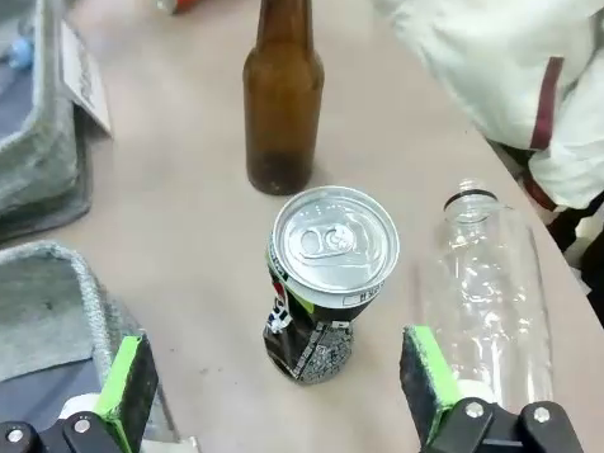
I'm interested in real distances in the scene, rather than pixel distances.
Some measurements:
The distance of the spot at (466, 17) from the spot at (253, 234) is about 13 inches.
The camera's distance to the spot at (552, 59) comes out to 16 inches.
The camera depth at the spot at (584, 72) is 16 inches.
